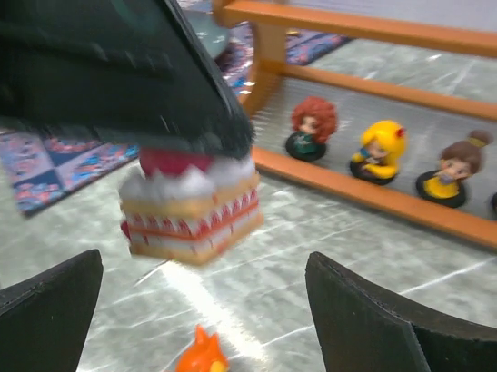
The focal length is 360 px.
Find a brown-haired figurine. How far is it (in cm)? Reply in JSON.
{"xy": [441, 186], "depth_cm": 32.1}
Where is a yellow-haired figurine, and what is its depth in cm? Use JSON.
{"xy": [374, 165], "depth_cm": 33.8}
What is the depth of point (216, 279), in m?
0.333
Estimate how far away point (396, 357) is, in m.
0.073
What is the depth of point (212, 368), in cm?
25.3
